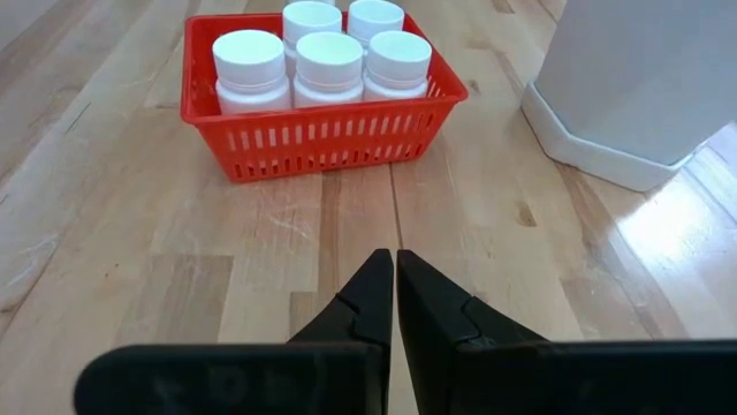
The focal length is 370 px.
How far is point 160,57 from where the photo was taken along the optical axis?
0.31m

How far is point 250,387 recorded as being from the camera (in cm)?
3.4

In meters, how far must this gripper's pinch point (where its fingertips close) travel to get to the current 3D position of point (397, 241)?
0.10

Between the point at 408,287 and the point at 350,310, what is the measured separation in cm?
2.2

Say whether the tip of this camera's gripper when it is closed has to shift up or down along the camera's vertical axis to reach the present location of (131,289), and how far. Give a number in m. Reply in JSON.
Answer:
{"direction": "down", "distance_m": 0.021}

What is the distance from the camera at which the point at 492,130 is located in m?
0.29

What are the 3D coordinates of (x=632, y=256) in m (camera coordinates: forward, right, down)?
(0.223, 0.160, 0.030)

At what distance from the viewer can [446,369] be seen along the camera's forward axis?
0.07m

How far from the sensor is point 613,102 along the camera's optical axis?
226mm

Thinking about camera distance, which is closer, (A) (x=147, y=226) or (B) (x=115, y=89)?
(A) (x=147, y=226)

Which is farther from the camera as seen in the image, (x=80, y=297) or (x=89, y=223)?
(x=89, y=223)

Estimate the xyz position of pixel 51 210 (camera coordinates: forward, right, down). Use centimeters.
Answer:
(20.3, -17.2, 0.2)

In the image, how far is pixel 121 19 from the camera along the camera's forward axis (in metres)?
0.34

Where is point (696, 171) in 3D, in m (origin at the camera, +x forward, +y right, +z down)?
(0.283, 0.252, -0.027)

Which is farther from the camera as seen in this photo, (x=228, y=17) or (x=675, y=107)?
(x=228, y=17)

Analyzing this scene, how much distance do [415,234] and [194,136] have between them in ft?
0.53

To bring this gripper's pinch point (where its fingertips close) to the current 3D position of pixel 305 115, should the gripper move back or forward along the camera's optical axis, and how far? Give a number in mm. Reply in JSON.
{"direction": "forward", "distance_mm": 84}

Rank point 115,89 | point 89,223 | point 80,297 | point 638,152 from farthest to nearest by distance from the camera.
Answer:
point 115,89
point 638,152
point 89,223
point 80,297

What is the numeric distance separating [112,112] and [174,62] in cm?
7.3

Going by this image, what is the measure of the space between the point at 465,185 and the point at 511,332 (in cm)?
19.5

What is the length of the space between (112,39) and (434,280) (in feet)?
1.21

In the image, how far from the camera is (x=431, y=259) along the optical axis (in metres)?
0.21

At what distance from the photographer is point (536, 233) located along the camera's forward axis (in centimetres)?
22.8

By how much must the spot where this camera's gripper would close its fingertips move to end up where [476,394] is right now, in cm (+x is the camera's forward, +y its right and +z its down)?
(-5.6, 0.5, 0.8)

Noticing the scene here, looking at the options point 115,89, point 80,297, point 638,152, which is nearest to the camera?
point 80,297

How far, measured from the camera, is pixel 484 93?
0.32 metres

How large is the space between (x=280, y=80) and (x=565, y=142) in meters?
0.19
